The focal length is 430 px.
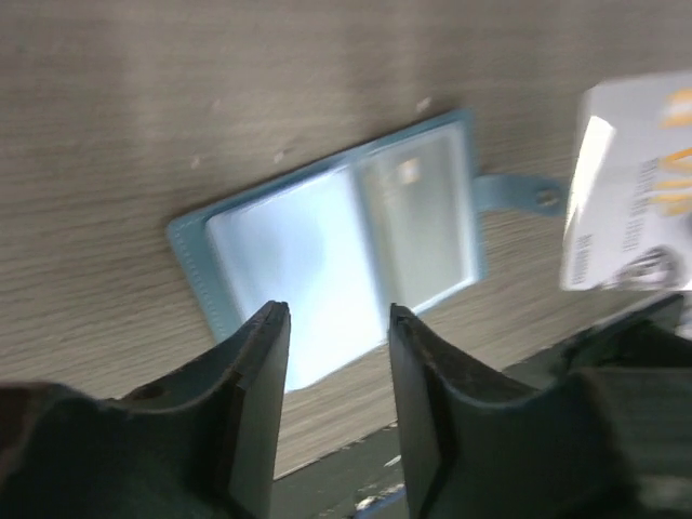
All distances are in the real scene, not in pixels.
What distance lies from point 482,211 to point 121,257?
196mm

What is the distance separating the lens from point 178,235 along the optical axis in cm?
16.9

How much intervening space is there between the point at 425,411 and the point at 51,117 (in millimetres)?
148

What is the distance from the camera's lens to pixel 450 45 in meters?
0.211

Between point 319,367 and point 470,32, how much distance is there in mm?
185

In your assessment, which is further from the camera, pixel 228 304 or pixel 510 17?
pixel 510 17

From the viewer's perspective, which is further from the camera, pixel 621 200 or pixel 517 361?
pixel 517 361

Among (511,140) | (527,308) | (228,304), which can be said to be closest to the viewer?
(228,304)

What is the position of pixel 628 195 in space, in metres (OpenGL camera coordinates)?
(0.099, 0.024, -0.148)

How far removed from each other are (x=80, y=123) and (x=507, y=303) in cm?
26.7

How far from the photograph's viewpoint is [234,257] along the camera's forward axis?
0.172m

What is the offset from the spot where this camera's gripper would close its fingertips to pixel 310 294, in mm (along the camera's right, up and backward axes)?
(-13, 3, -45)

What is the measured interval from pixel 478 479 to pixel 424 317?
7.95 inches

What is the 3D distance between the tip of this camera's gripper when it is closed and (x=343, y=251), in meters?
0.053

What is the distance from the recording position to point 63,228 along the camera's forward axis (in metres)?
0.149

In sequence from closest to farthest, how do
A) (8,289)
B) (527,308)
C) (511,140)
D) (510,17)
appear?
(8,289) < (510,17) < (511,140) < (527,308)

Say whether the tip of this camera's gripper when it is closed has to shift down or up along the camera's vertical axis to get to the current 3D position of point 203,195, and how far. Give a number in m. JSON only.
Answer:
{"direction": "up", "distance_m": 0.045}

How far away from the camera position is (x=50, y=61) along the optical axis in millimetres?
134

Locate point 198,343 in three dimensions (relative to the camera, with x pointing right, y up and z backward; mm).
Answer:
(-66, -36, -187)

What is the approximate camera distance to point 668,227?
0.152m

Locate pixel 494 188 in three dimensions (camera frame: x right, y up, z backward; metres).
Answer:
(0.085, 0.042, -0.244)

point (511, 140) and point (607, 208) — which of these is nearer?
point (607, 208)

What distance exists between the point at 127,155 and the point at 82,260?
4.2 centimetres

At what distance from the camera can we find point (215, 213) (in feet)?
0.556

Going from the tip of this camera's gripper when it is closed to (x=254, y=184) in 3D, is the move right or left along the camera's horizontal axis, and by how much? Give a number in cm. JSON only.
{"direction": "left", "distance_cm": 3.6}

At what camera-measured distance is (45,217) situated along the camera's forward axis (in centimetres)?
14.5

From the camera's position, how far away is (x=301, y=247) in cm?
18.5
